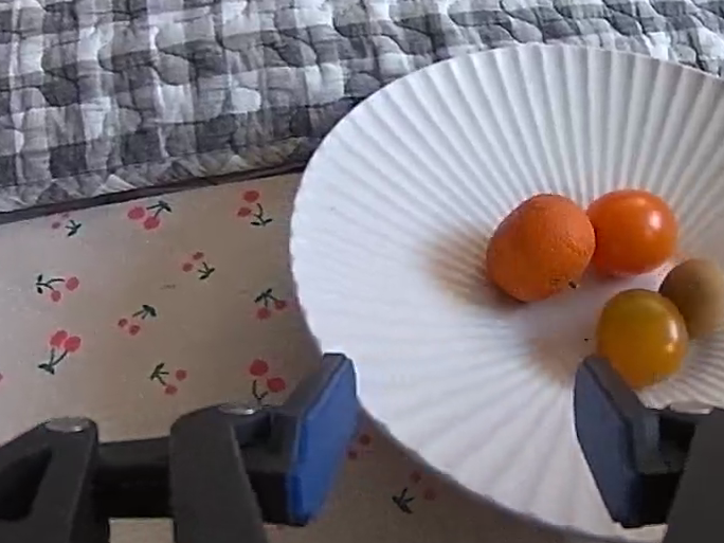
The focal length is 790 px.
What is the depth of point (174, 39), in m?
0.307
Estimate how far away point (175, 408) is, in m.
0.234
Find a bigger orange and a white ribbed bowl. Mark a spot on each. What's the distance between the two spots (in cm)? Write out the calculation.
Bigger orange: pixel (542, 246), depth ≈ 25.1 cm
White ribbed bowl: pixel (466, 375), depth ≈ 22.8 cm
Offset in the image plane ≈ 4.4 cm
Depth offset = 25.1 - 22.8 = 2.3 cm
Straight-line distance = sqrt(offset in the image plane^2 + depth offset^2) = sqrt(4.4^2 + 2.3^2) = 5.0 cm
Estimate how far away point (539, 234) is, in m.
0.252
